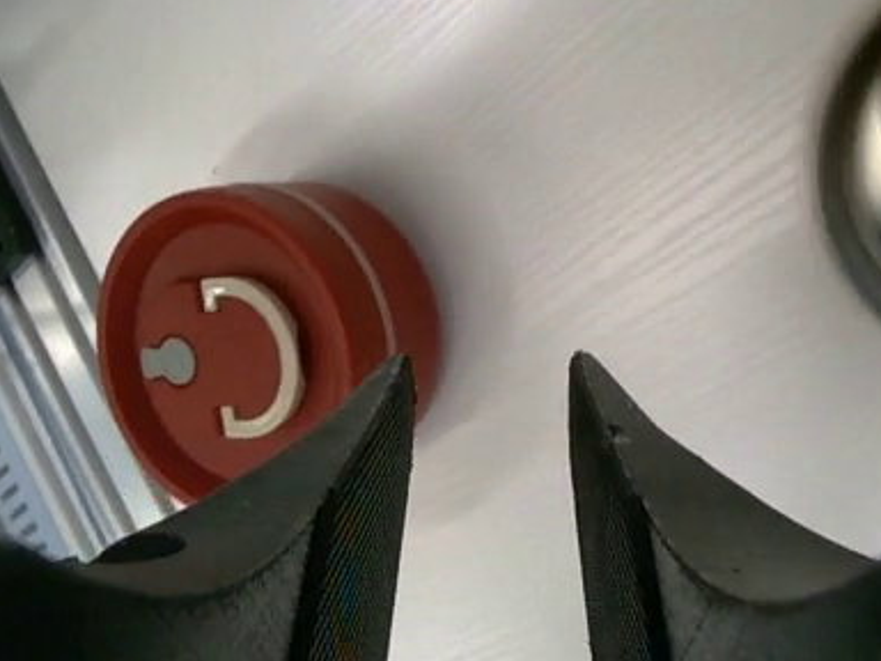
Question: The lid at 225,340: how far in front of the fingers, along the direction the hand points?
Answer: Around 9.0 centimeters.

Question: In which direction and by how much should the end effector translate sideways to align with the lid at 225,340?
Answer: Left 9.1 centimeters.

